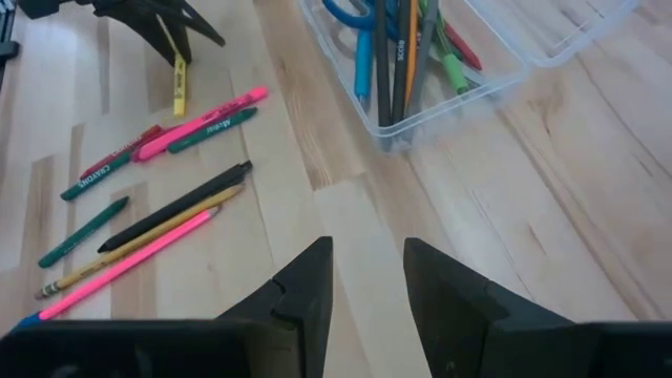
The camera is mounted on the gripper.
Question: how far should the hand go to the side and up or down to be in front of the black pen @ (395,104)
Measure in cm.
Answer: The lateral and vertical move bringing the gripper in line with the black pen @ (395,104) is 3.5 centimeters right and 2.6 centimeters up.

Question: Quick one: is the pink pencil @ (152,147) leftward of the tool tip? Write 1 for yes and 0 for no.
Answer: 1

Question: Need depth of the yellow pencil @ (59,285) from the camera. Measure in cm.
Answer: Judging by eye, the yellow pencil @ (59,285) is 27.3 centimeters from the camera.

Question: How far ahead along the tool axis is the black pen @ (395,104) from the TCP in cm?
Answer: Projected onto the approach axis, the distance from the fingertips to the black pen @ (395,104) comes to 18.2 centimeters.

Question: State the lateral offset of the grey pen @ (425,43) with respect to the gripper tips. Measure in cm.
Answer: The sideways correction needed to align the end effector with the grey pen @ (425,43) is 6.2 centimeters right.

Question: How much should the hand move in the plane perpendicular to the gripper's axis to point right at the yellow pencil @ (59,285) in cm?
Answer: Depth aside, aligning with the yellow pencil @ (59,285) needs a move of 23.6 centimeters left and 11.0 centimeters down.

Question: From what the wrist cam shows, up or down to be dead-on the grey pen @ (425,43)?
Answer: Judging by the wrist camera, the tool tip reaches alignment with the grey pen @ (425,43) by moving up.

